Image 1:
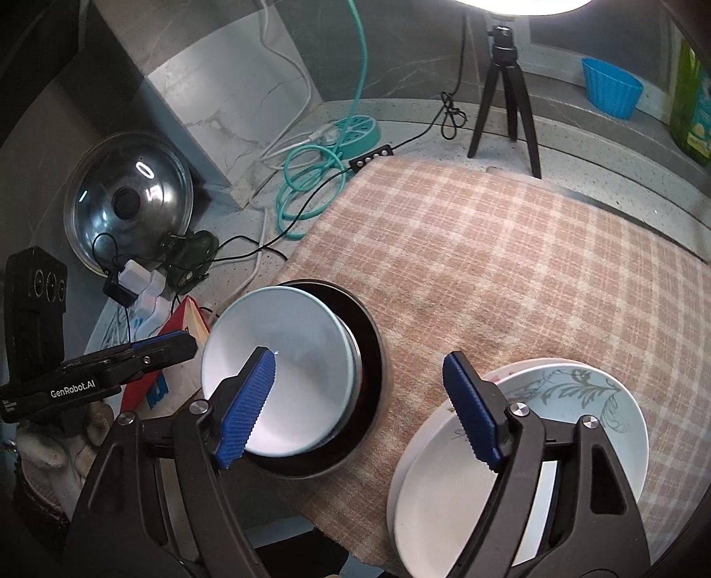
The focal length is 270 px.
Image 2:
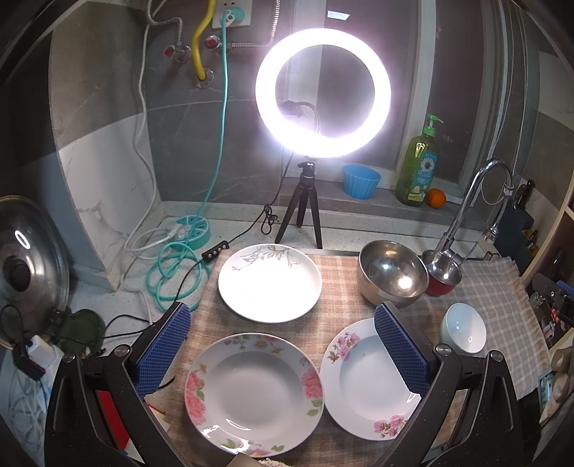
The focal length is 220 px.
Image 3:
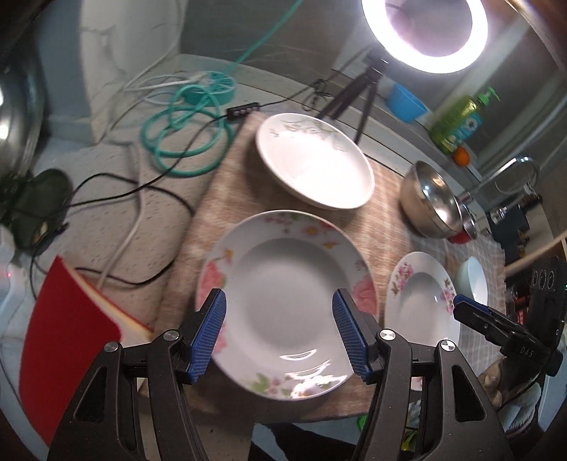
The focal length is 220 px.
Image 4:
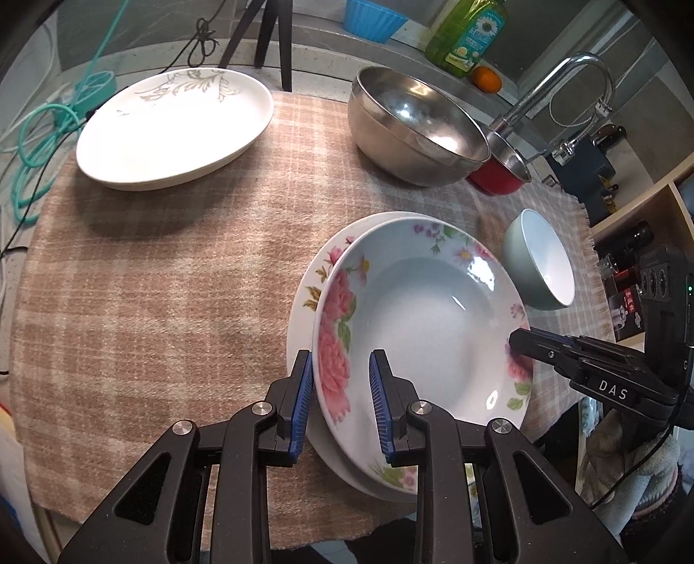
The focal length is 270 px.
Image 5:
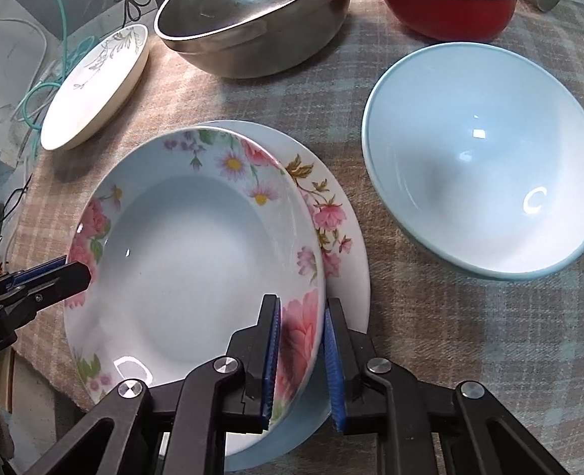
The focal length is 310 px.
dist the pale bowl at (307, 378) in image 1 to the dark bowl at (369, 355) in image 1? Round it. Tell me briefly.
Approximately 4 cm.

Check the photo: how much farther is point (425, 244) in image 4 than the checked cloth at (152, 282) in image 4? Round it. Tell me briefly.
The gap is 4 cm.

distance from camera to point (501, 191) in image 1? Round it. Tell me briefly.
I'd say 27 cm.

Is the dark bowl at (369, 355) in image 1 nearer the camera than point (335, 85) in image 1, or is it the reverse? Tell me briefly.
The dark bowl at (369, 355) in image 1 is the nearer one.

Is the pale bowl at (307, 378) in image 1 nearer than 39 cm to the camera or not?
Yep.

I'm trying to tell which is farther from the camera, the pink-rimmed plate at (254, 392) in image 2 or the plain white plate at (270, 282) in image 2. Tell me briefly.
It would be the plain white plate.

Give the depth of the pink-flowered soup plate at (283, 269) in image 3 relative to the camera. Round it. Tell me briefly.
Close to 22 cm.

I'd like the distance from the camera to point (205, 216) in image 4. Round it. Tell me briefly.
The depth is 16 cm.

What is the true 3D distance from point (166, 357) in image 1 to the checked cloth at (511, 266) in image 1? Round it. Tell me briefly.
Straight line: 28 cm.

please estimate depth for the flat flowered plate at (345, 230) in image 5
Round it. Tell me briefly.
Maybe 14 cm.

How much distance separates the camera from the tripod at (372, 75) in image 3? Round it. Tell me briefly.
29 cm from the camera.

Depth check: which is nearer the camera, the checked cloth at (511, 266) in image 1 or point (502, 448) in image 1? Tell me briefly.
Point (502, 448) in image 1, I think.

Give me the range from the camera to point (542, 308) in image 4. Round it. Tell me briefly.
I'd estimate 21 cm.

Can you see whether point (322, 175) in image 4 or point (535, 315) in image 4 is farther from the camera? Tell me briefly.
Point (535, 315) in image 4 is more distant.

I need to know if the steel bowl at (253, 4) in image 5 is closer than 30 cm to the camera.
Yep.

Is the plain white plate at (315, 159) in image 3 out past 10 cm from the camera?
Yep.

